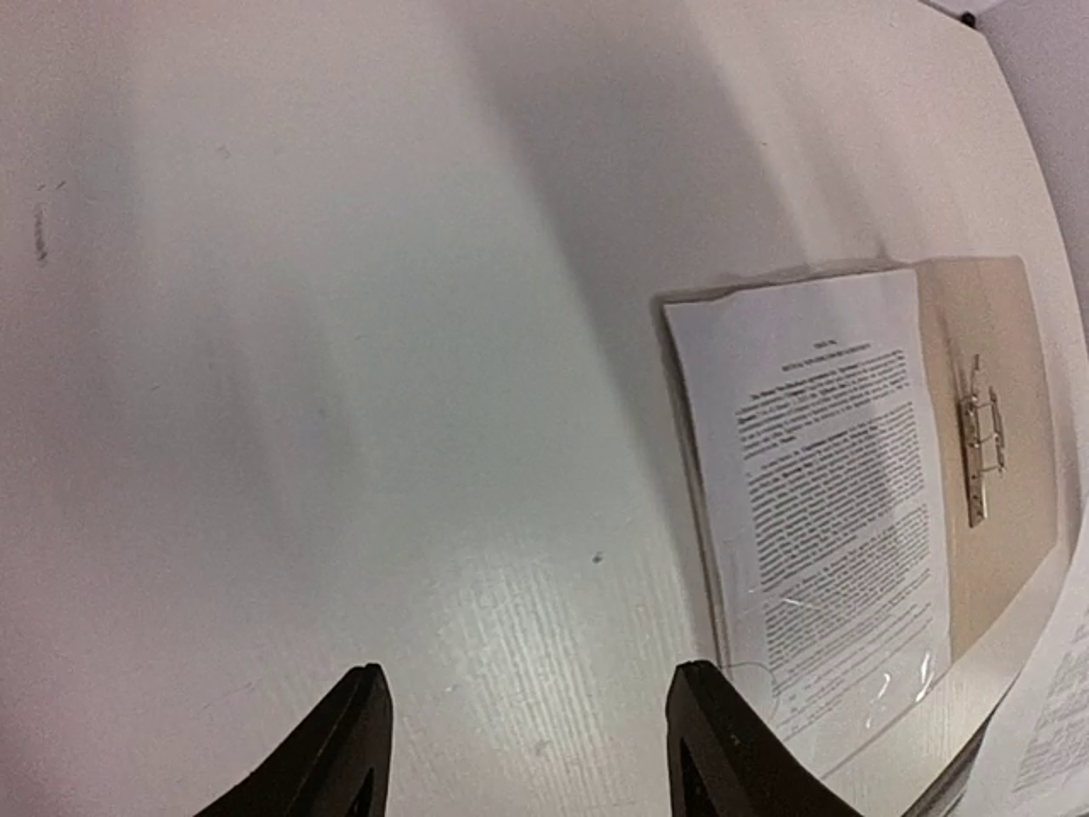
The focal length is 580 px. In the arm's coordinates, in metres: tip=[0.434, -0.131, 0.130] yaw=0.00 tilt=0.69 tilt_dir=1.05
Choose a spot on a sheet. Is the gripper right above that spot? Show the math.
Sheet: pixel (810, 409)
Going straight down, the gripper lands at: (403, 582)
Offset right in the image: about 0.210 m
Offset up in the image: about 0.074 m
Image right, in the arm's axes = (cos(yaw), sin(yaw)) = (cos(0.00), sin(0.00)) = (1.000, 0.000)
Image up, in the arm's axes = (-sin(yaw), cos(yaw)) = (0.000, 1.000)
Move = offset right * image right + offset up * image up = 0.210 * (1.000, 0.000) + 0.074 * (0.000, 1.000) = (0.210, 0.074) m
Target = tip + move = (0.434, -0.131) + (0.210, 0.074) = (0.644, -0.057) m
Distance to move = sqrt(0.210^2 + 0.074^2) = 0.223 m
Lined up (within 0.02 m)? 0.223 >= 0.02, so no
